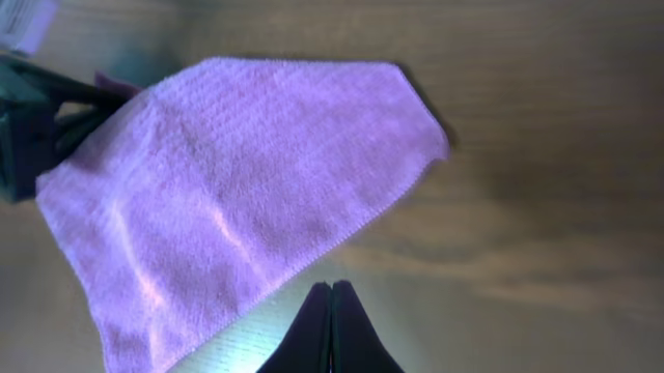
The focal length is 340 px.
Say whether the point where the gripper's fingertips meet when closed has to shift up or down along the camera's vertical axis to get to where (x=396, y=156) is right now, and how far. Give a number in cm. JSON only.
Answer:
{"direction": "up", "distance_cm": 5.2}

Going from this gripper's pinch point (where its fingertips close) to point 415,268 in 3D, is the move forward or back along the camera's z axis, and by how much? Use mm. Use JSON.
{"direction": "forward", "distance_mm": 112}

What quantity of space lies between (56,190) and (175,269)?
0.132 metres

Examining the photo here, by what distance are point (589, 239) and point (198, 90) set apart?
0.273 m

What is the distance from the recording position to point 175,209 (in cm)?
24.4

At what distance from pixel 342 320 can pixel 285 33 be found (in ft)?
0.802

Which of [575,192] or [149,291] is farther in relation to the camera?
[149,291]

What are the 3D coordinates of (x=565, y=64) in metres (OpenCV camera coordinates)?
(0.147, -0.075, 0.207)

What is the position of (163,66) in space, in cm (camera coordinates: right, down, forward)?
(-14.2, -10.1, 28.6)

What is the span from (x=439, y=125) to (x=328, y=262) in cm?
11.4

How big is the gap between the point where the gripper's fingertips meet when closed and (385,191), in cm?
12.4

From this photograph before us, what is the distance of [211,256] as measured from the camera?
9.23 inches

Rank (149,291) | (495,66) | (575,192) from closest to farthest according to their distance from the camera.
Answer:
1. (575,192)
2. (495,66)
3. (149,291)

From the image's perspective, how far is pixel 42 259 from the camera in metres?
0.280

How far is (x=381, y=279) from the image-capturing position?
0.210 m

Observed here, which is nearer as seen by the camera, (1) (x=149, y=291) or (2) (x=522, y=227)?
(2) (x=522, y=227)

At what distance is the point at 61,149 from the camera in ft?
0.798

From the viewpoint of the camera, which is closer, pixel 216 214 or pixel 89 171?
pixel 216 214

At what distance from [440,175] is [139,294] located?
8.94 inches

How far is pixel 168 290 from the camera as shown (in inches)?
9.20

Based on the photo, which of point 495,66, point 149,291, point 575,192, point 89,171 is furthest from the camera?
point 89,171

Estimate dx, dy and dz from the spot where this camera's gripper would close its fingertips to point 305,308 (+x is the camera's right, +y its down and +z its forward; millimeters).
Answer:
(-5, -7, -19)

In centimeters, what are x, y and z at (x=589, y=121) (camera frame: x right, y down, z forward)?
(15.5, -3.8, 19.8)

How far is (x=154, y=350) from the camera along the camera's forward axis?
0.234 metres

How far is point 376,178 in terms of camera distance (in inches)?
8.30

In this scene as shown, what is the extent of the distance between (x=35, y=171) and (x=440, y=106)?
0.263m

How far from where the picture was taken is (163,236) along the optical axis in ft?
0.800
